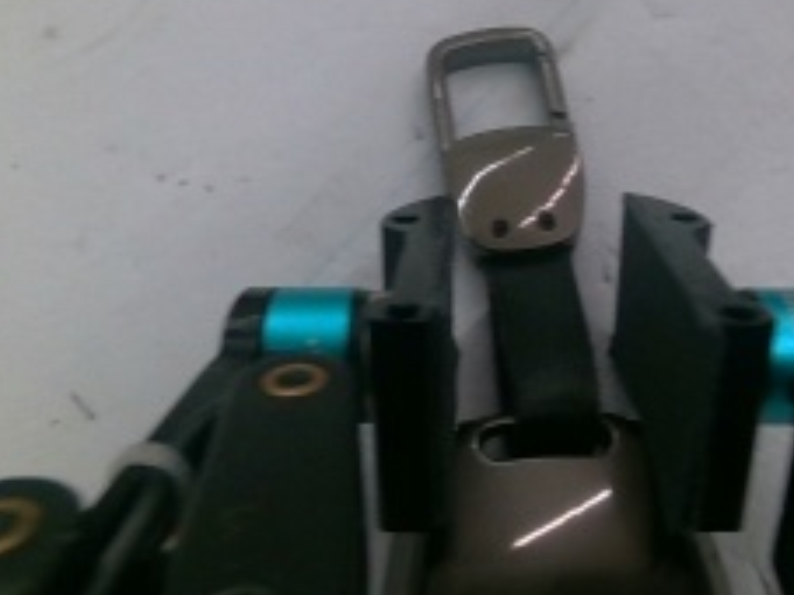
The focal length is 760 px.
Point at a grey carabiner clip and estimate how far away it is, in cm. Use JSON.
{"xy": [512, 166], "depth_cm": 10.3}
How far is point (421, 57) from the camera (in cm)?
13.2
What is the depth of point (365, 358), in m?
0.076
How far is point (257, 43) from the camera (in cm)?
13.4
